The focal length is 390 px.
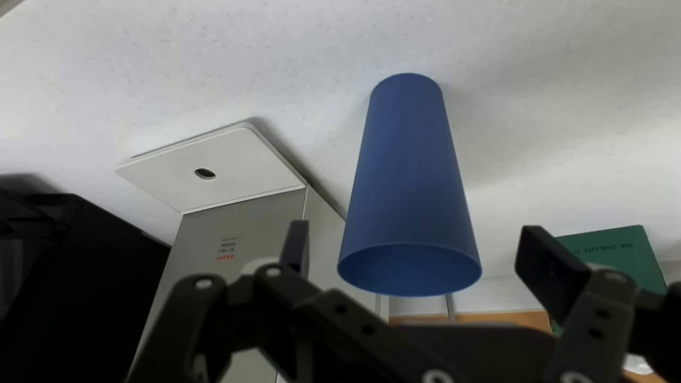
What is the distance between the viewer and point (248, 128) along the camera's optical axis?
33.6 cm

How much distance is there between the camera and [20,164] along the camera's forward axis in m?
0.453

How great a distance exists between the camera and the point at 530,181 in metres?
0.398

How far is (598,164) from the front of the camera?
14.40 inches

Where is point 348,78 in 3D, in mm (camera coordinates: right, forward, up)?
(5, 307, 90)

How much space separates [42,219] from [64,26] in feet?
0.978

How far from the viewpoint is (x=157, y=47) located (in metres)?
0.296

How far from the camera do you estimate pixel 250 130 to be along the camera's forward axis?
0.337m

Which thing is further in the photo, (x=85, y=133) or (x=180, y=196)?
(x=180, y=196)

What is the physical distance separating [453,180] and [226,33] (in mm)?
190

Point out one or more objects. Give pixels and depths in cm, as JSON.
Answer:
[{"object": "boxy black appliance", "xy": [90, 288], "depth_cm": 50.0}, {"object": "dark-blue tapered tumbler", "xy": [410, 175], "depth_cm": 22.8}]

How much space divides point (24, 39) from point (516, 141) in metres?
0.409

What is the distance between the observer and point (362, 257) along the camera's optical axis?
0.264 m

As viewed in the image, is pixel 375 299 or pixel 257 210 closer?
pixel 257 210

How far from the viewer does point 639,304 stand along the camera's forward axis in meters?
0.111

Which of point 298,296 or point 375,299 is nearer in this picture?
point 298,296

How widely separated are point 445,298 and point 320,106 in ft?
1.373

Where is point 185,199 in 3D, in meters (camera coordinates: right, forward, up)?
(-0.179, 0.446, -0.007)
